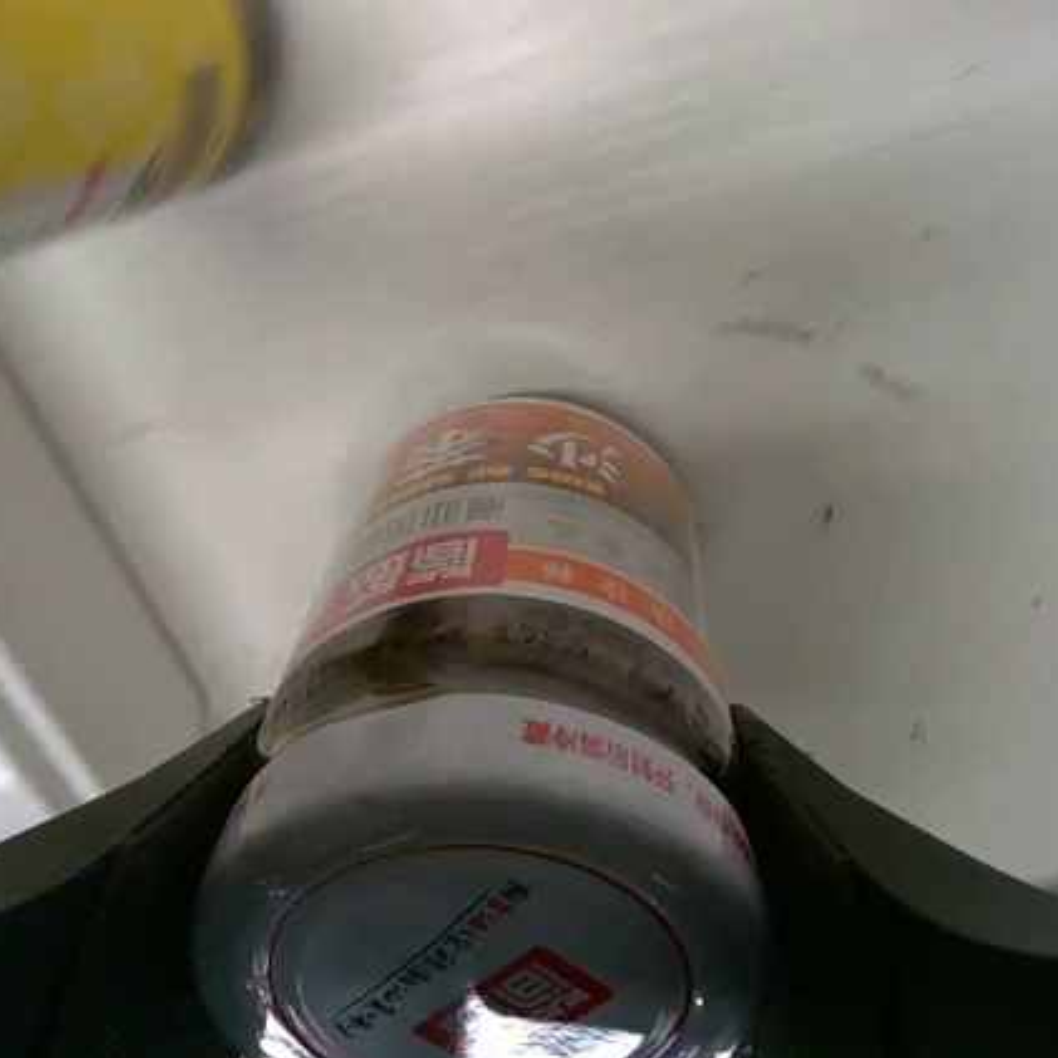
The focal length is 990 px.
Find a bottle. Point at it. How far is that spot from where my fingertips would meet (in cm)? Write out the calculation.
Where the fingertips would meet: at (506, 727), depth ≈ 14.9 cm
Bottle: at (483, 916), depth ≈ 9.3 cm
Ahead = object depth − fingertip depth = 9.3 − 14.9 = -5.6 cm
Right of the fingertips ≈ 0.0 cm
Down from the fingertips ≈ 1.2 cm
Straight-line distance = √(ahead² + right² + down²) = √((-5.6)² + 0.0² + 1.2²) = 5.7 cm
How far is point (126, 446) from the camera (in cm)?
18.4
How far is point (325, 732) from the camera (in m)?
0.097
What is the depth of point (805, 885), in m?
0.095
